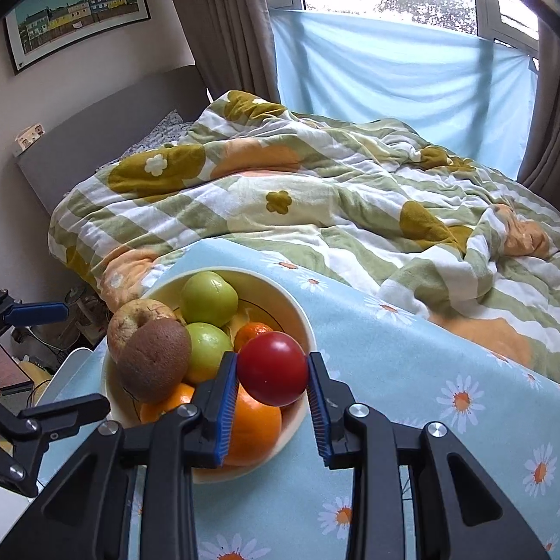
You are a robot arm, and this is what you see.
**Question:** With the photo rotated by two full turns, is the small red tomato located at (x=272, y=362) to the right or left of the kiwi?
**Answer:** right

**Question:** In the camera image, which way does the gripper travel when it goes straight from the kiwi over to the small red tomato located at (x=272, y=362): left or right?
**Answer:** right

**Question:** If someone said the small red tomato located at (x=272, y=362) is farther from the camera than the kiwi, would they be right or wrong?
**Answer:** wrong

